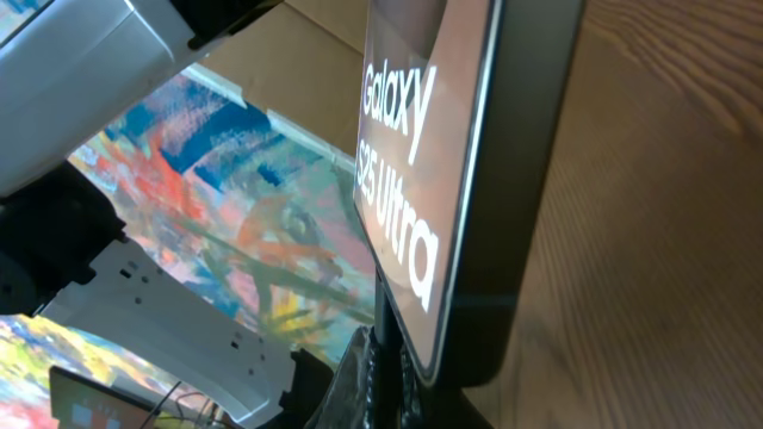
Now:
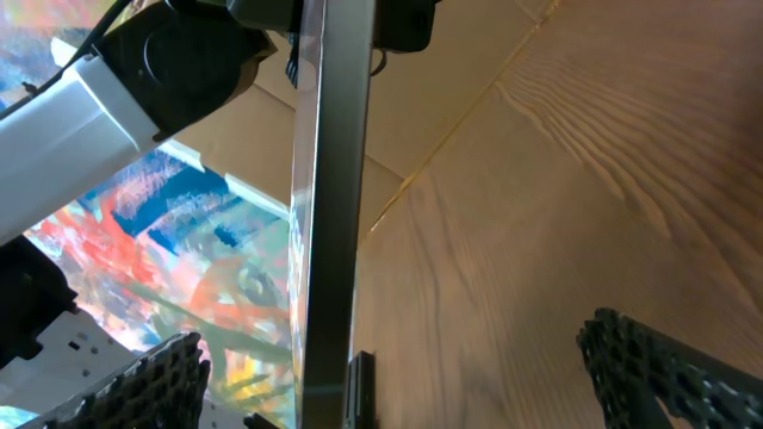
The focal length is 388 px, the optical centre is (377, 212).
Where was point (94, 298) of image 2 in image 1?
[149, 232]
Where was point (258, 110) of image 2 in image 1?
[300, 39]
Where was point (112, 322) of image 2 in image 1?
[166, 255]
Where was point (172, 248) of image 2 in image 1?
[217, 185]
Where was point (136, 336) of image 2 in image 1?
[188, 269]
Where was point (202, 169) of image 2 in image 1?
[243, 105]
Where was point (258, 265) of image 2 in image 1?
[300, 204]
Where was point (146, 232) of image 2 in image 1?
[192, 169]
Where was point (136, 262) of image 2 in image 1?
[185, 199]
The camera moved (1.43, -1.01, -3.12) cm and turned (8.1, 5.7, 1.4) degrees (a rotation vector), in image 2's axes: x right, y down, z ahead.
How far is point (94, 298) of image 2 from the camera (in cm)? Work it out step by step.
In image 1: (149, 232)
Lens distortion: small
Without the rotation = (149, 232) rotated by (-8.1, -5.7, -1.4) degrees = (90, 298)
Parallax in x = 90 - 94 = -4 px, too small to triangulate
Depth: about 102.7 cm
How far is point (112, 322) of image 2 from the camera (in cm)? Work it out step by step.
In image 1: (166, 255)
Lens distortion: small
Without the rotation = (166, 255) rotated by (-8.1, -5.7, -1.4) degrees = (108, 323)
Parallax in x = 108 - 112 = -4 px, too small to triangulate
Depth: about 107.3 cm
